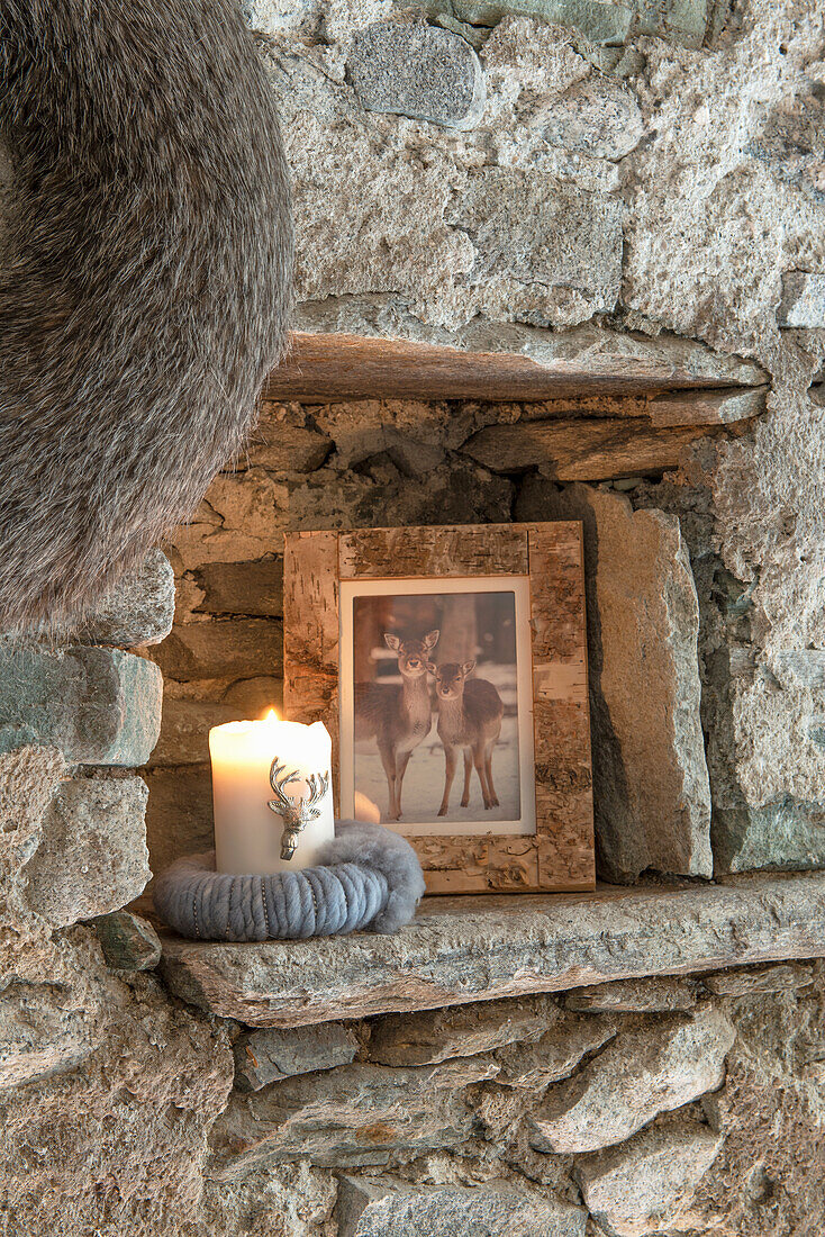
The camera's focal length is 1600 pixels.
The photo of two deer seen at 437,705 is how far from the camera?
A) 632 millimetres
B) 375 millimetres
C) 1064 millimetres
C
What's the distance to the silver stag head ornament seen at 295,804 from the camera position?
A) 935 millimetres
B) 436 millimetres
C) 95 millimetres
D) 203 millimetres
A
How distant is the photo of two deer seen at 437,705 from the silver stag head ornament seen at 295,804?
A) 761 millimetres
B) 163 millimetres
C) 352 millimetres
B
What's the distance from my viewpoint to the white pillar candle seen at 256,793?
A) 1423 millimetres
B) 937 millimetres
B
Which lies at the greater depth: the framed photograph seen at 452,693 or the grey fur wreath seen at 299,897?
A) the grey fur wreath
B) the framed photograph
B
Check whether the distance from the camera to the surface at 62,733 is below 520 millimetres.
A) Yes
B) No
B
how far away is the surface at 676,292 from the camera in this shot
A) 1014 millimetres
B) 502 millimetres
A
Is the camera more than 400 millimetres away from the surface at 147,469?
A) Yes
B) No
A
